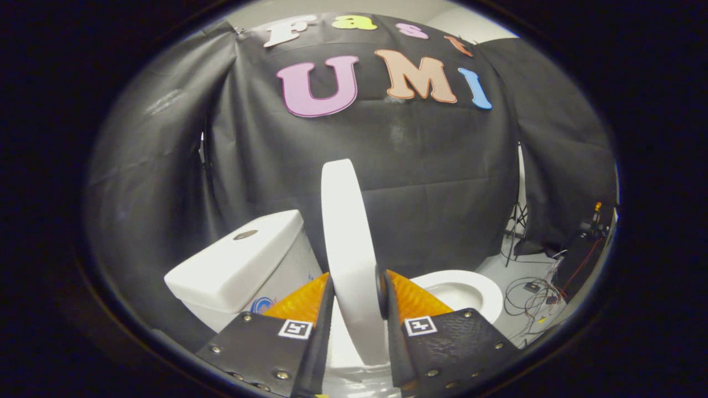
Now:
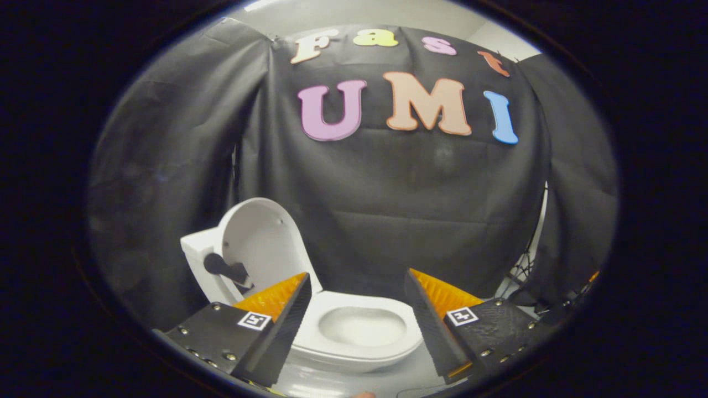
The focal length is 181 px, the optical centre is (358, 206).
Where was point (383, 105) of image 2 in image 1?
[376, 79]
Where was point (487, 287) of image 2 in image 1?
[496, 239]
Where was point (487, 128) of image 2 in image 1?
[466, 97]
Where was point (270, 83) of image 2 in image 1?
[238, 71]
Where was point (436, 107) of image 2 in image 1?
[426, 79]
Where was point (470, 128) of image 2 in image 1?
[455, 97]
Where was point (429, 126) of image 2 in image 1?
[424, 95]
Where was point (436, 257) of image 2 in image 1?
[454, 218]
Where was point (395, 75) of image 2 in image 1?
[385, 52]
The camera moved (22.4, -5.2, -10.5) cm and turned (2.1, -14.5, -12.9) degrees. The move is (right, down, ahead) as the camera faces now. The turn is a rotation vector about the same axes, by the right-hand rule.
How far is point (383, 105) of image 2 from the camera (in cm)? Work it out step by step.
Match in image 1: (376, 79)
Lens distortion: too large to triangulate
Depth by eye ≈ 60.5 cm
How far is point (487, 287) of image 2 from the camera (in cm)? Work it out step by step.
Match in image 1: (496, 239)
Lens distortion: too large to triangulate
Depth by eye ≈ 69.2 cm
